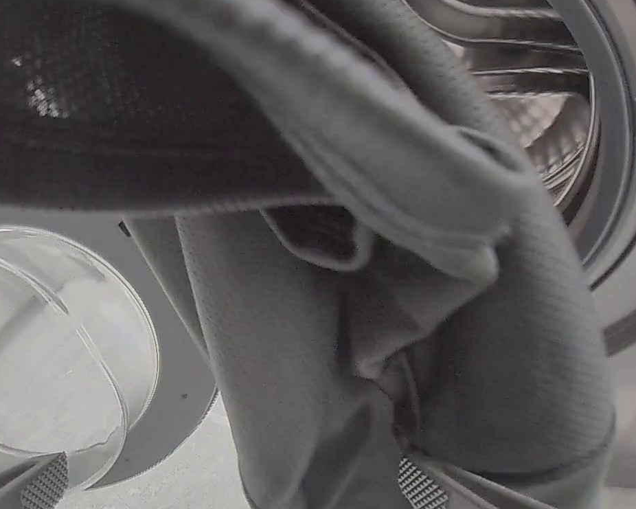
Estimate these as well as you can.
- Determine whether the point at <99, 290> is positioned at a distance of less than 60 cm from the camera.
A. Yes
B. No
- A
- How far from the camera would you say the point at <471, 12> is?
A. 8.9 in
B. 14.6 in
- B
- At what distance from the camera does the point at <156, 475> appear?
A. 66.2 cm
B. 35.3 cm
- A
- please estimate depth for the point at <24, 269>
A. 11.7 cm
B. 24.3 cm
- B
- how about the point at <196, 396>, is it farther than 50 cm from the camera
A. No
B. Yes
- A
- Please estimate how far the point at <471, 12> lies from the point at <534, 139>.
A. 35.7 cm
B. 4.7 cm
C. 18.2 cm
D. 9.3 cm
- C
